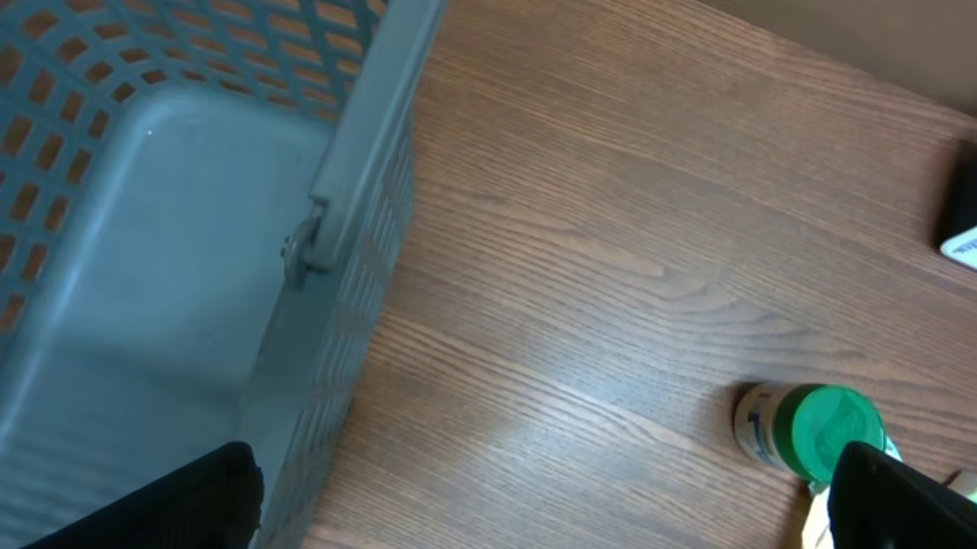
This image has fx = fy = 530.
axial distance tip to the green-lidded jar at (798, 422): 19.9 cm
the green-lidded jar at (798, 422) left/right from fingers: right by 18.4 cm
